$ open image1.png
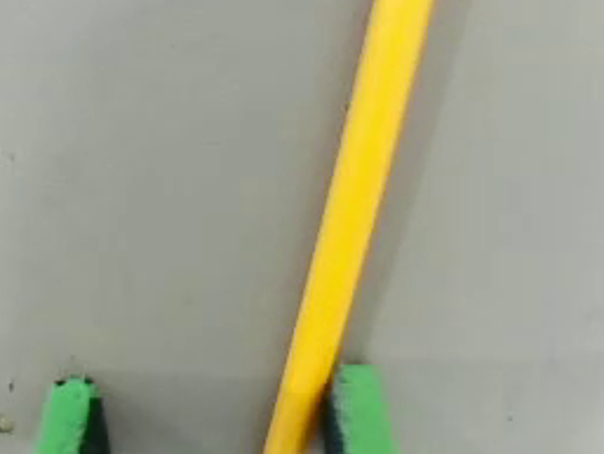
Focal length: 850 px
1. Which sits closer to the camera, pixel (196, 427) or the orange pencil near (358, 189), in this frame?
the orange pencil near (358, 189)
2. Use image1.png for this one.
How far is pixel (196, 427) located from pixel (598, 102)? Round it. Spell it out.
nine centimetres
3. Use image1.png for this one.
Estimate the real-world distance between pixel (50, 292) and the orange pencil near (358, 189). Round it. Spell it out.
five centimetres
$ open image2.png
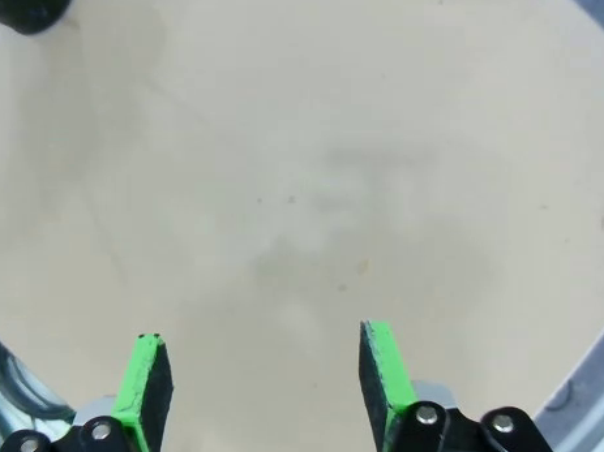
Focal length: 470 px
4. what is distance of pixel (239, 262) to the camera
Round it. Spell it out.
thirty-eight centimetres
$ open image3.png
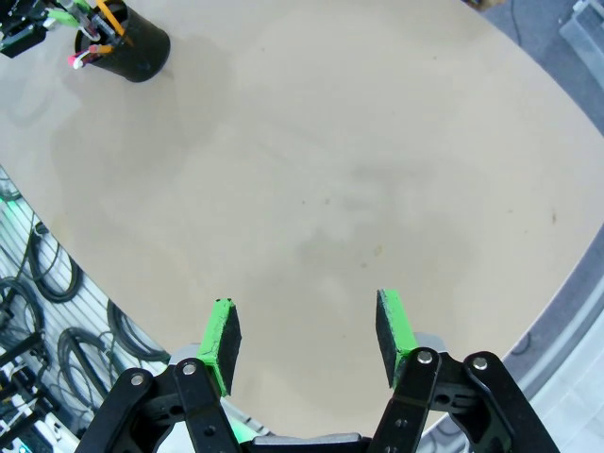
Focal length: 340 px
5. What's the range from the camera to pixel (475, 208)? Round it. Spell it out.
thirty-five centimetres
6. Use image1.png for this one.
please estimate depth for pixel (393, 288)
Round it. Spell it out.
fourteen centimetres
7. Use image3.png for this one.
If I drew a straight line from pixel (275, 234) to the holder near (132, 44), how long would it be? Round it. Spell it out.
twenty-seven centimetres
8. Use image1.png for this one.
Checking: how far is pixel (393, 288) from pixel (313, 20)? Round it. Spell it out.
five centimetres
